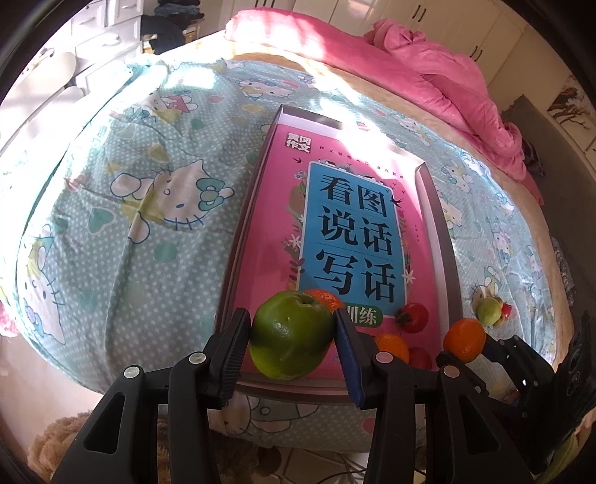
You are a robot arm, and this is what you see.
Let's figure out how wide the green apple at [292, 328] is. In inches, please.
1.5 inches

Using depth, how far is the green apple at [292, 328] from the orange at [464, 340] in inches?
5.7 inches

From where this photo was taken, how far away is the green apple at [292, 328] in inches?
3.9 inches

